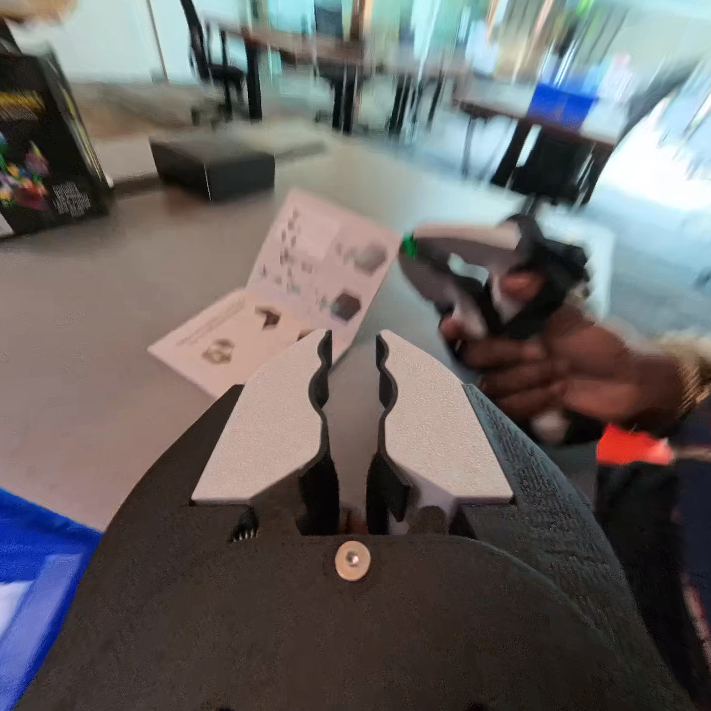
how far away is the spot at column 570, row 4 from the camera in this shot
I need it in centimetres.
389.1 centimetres
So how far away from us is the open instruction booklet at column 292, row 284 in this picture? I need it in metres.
0.270 metres
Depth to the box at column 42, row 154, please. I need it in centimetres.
27.1 centimetres
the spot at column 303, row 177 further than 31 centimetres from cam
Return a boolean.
true
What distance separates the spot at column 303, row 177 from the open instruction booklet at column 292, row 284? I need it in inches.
13.4 inches
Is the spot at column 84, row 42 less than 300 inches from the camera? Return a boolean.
true
